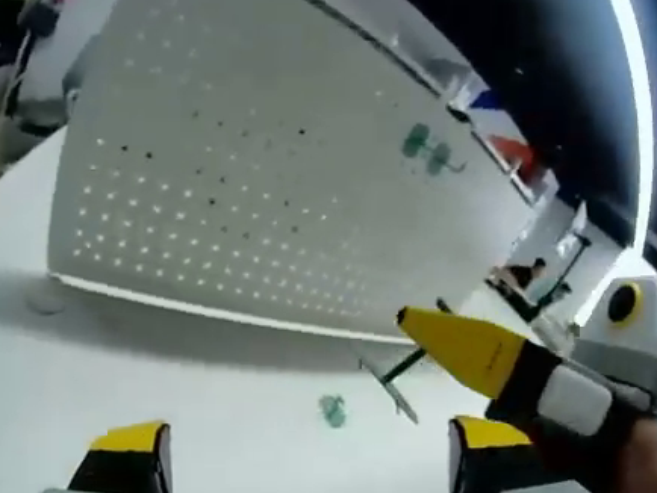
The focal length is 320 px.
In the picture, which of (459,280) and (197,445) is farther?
(459,280)

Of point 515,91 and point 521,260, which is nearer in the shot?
point 515,91

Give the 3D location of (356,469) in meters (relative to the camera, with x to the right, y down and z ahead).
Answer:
(0.037, 0.255, 0.305)

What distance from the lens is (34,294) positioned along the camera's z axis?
24.1 cm

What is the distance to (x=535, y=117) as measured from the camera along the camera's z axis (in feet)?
10.41

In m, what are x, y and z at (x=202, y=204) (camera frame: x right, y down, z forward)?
(-0.128, -0.044, 0.310)

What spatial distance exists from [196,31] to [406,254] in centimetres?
39.8

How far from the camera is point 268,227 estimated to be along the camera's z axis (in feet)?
1.17

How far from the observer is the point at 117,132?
0.763ft

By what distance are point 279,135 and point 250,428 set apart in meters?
0.30

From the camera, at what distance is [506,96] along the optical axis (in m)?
3.19

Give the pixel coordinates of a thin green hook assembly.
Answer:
(394, 384)

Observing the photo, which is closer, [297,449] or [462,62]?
[297,449]

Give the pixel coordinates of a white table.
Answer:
[14,357]

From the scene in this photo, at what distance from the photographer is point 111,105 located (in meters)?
0.22

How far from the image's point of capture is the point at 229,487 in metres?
0.21

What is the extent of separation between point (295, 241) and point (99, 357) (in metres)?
0.26

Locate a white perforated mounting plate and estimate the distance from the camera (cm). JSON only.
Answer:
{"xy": [226, 191], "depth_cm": 31.2}

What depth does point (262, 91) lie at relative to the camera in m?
0.27

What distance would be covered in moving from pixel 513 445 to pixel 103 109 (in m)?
0.35
